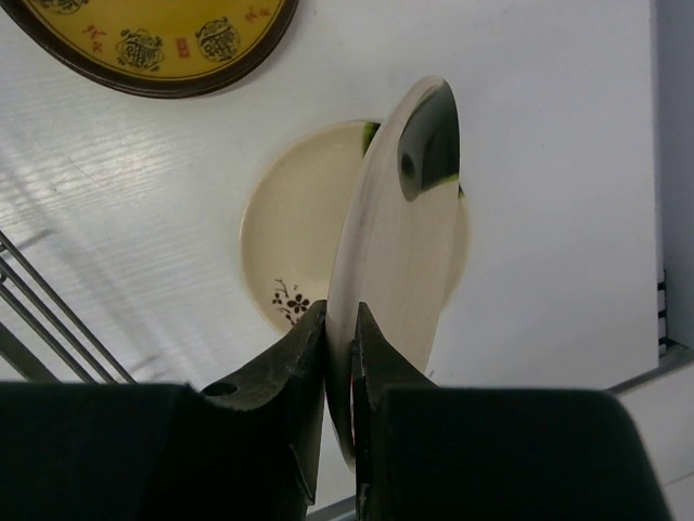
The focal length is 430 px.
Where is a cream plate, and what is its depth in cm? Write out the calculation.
Location: (287, 233)
Endpoints: (266, 318), (323, 128)
Size in the image = sqrt((323 - 266)^2 + (318 - 128)^2) = 198 px
True size ≈ 12.5 cm
Distance from the camera = focal length * true size / size in the image = 430 * 12.5 / 198 = 27.1 cm
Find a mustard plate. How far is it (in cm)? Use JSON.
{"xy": [163, 43], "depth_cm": 21.9}
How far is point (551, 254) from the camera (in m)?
0.324
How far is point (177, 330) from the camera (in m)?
0.269
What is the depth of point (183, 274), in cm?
26.1
